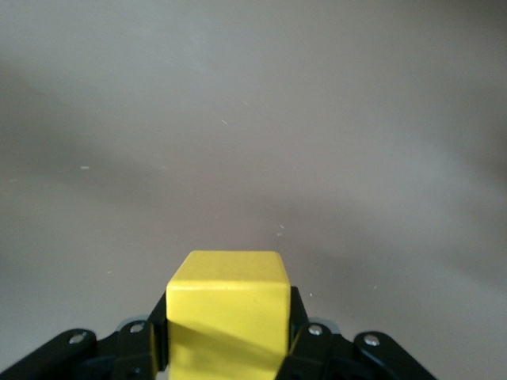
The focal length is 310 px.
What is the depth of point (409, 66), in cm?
34.2
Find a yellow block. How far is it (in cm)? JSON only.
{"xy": [230, 297], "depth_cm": 12.2}
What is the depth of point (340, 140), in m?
0.36
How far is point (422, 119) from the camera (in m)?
0.35
